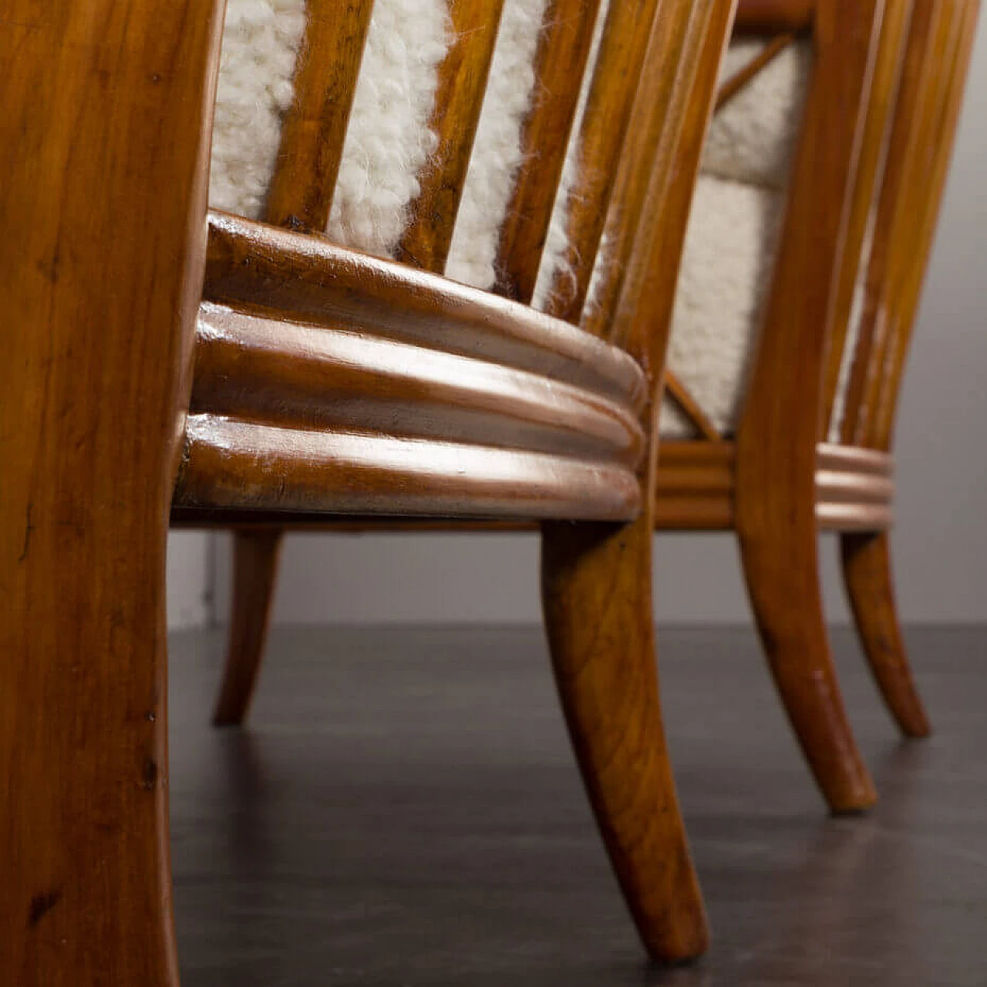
Q1. What's the distance to the wooden slat at <392, 478> from the camera position (m)?
A1. 1.38

Q2. the depth at pixel <581, 201> (m)?
A2. 1.66

Q3. does pixel <133, 578> sit closer to the lens than pixel <548, 403> does
A3. Yes.

Q4. I need the actual distance from pixel <548, 403> to the wooden slat at <392, 478>, not the on-screen one. Give it in m.
A4. 0.25

Q5. How far apart, point to point, are pixel <581, 201> and pixel <395, 429> (m)?
A5. 0.36

Q6. Pixel <395, 429>: more than 2 m from the lens or not?
A6. No.

